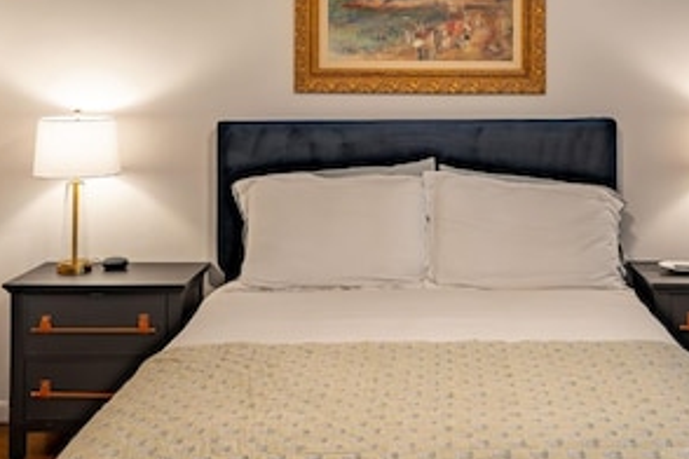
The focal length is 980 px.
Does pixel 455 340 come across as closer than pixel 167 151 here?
Yes

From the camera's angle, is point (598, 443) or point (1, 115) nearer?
point (598, 443)

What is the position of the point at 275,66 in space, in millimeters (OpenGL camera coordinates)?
(-296, 707, -4251)

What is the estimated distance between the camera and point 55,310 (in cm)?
387

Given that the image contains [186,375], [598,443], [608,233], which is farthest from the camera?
[608,233]

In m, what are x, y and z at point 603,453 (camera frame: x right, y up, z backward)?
(0.54, -0.47, -2.04)

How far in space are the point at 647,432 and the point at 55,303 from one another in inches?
98.1

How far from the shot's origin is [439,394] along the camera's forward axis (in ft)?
7.84

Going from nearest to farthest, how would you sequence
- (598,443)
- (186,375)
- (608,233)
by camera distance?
(598,443) < (186,375) < (608,233)

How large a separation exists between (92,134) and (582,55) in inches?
81.2

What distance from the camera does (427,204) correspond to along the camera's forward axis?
152 inches

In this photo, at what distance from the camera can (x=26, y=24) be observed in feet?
14.1

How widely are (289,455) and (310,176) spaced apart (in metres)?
1.98

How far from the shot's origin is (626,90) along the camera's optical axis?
4.14 meters

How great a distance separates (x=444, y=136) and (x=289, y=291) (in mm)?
995

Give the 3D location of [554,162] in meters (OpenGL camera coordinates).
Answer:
(0.89, 0.28, -4.10)

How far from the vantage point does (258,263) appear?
377cm

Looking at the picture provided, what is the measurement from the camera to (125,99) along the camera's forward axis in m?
4.30

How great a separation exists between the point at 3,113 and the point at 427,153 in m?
1.84

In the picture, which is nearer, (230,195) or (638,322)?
(638,322)

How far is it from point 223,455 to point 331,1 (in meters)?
2.58

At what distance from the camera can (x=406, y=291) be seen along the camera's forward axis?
3.59m

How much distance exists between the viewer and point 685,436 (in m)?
2.09
